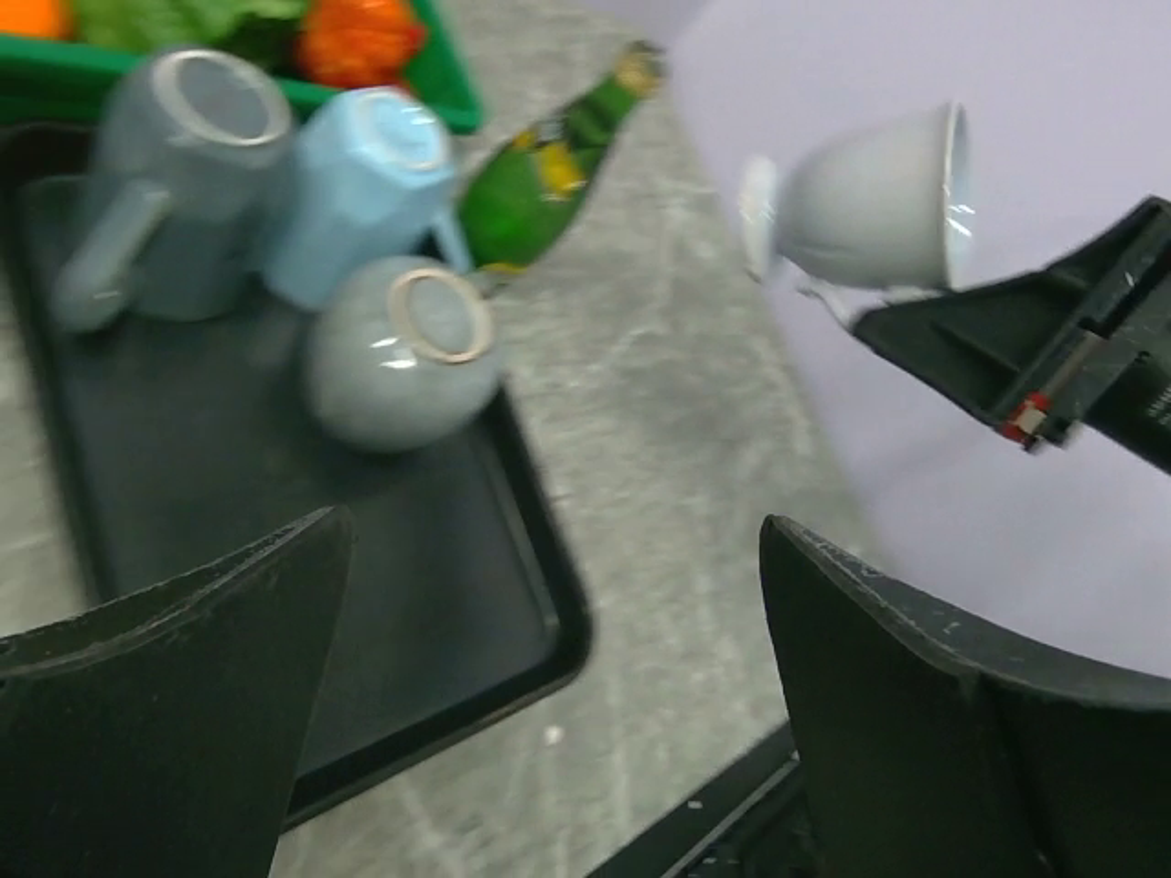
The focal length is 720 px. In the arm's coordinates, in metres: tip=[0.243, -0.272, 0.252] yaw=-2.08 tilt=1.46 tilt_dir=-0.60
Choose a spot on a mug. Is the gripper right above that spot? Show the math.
Mug: pixel (860, 192)
Going straight down, the gripper lands at: (238, 702)
Error right in the picture ≈ 0.145 m
Error up in the picture ≈ 0.198 m
Picture right, in the arm's axes = (cos(yaw), sin(yaw)) = (cos(-2.08), sin(-2.08)) = (-0.487, -0.873)
Picture up, in the arm's axes = (-sin(yaw), cos(yaw)) = (0.873, -0.487)
Move = error right × picture right + error up × picture up = 0.145 × (-0.487, -0.873) + 0.198 × (0.873, -0.487) = (0.102, -0.223) m
Target = tip + move = (0.243, -0.272) + (0.102, -0.223) = (0.345, -0.495) m
Length of the move = √(0.102² + (-0.223)²) = 0.245 m
Lined up (within 0.02 m)? 0.245 ≥ 0.02, so no
